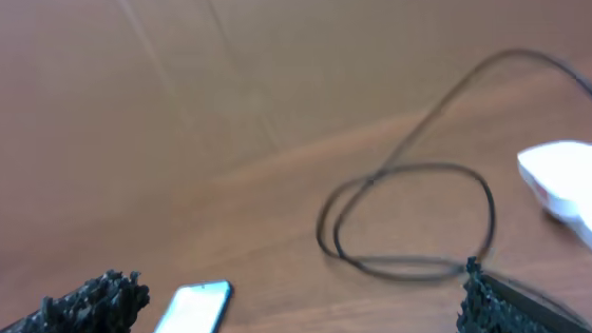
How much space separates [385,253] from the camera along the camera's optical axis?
1.110 ft

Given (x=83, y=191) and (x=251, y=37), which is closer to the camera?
(x=251, y=37)

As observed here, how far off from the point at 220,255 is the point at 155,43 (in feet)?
1.27

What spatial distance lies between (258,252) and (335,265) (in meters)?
0.11

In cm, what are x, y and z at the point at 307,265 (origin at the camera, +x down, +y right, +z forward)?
(10.6, 1.3, 36.8)

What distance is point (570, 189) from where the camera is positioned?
256 mm

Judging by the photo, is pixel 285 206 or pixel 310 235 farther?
pixel 285 206

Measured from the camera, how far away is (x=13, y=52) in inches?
24.63

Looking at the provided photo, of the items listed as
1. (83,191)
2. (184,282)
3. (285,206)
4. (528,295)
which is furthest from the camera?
(83,191)

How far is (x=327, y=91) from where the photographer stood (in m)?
0.60

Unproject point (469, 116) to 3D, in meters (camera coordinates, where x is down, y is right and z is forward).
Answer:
(-0.074, 0.256, 0.499)

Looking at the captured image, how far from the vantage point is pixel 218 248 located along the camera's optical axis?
0.46 m

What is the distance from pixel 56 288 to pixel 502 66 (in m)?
0.79

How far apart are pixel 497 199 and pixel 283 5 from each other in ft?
1.37

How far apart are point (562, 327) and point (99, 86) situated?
2.403 feet

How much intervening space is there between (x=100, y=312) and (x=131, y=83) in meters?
0.64

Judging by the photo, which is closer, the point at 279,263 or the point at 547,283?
the point at 547,283

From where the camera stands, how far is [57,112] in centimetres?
67.5

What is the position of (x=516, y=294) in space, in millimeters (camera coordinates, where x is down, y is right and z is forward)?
(29, 51, 77)

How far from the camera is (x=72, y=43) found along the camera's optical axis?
60.6 centimetres

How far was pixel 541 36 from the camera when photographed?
1.706 feet

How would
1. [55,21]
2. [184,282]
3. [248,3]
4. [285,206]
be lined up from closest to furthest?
[184,282] < [285,206] < [248,3] < [55,21]

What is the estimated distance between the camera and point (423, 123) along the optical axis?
533 mm
